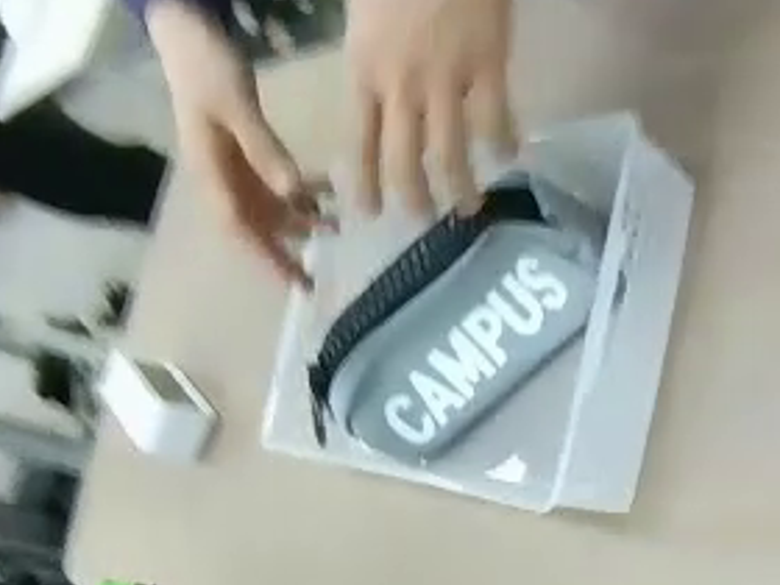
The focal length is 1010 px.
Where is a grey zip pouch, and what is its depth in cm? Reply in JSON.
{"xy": [488, 293], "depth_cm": 53.0}
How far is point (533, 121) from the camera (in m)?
0.622
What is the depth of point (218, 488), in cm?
81.6
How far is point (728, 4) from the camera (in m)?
0.516
